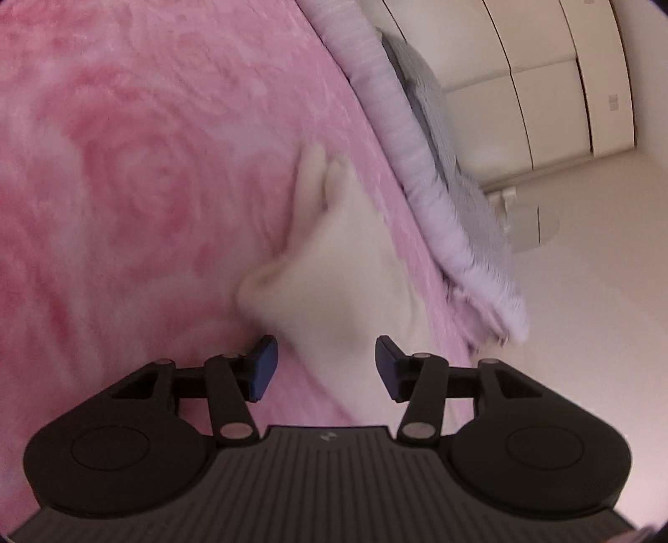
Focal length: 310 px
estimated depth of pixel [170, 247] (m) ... 0.12
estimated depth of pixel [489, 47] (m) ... 1.38
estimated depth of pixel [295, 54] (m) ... 0.37
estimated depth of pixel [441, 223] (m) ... 0.80
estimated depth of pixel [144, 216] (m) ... 0.11
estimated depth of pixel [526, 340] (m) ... 1.09
